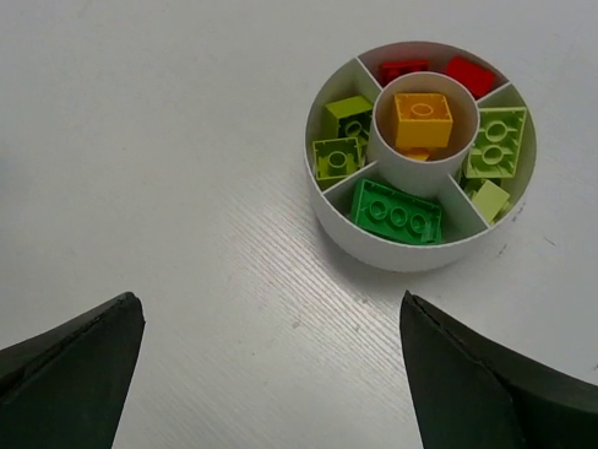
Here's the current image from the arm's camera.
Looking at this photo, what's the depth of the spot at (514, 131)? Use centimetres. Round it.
Close to 32 cm.
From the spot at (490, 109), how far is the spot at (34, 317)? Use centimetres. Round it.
Somewhere around 38 cm.
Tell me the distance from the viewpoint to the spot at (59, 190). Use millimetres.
About 422 mm.
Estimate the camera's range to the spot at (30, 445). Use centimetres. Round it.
8 cm or so.
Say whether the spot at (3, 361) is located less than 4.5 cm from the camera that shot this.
no
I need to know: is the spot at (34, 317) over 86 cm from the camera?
no
